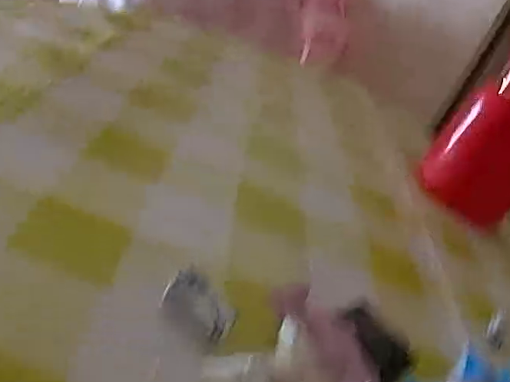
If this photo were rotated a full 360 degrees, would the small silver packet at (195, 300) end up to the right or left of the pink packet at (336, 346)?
left
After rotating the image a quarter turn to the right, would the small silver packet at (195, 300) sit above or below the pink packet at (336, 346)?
above
